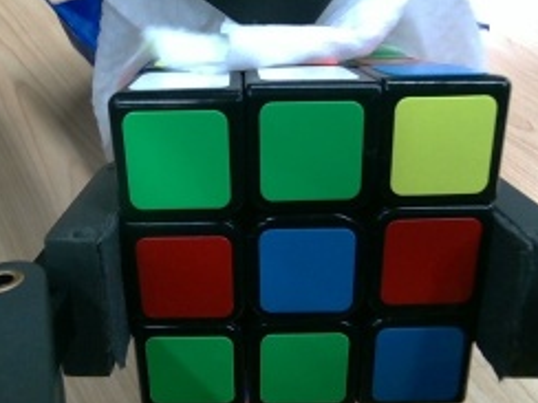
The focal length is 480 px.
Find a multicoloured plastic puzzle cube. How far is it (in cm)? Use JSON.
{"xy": [307, 175], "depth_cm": 7.3}
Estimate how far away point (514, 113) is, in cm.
27.5
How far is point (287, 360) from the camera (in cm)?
8.1
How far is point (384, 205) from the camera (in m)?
0.075
